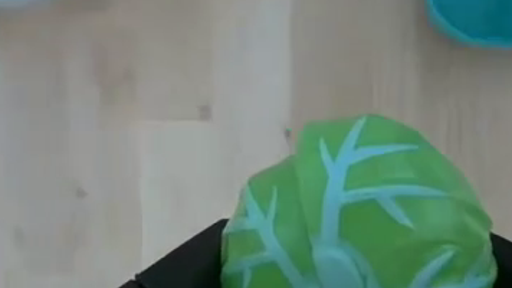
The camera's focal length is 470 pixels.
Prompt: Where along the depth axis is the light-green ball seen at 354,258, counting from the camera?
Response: 73 millimeters

